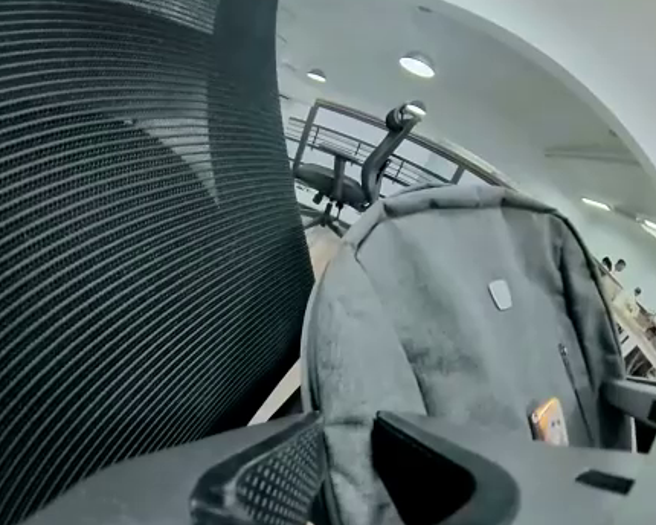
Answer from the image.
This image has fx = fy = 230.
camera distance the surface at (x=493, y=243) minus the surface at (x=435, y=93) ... -472.8 cm
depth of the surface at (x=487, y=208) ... 15.6 cm
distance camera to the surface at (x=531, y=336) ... 12.6 cm
